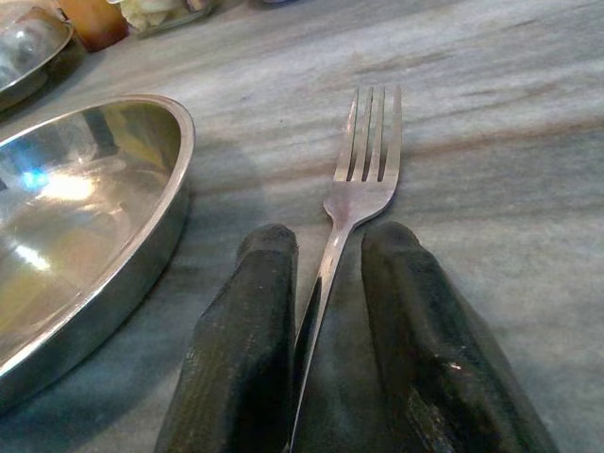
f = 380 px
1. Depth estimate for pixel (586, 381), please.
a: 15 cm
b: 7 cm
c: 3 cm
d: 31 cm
b
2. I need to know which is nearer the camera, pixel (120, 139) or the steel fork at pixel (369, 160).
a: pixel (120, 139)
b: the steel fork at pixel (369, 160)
b
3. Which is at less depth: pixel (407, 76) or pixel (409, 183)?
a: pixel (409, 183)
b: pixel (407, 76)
a
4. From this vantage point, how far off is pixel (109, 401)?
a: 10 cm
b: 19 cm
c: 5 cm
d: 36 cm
a
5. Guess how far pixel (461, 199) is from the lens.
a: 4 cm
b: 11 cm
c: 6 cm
b
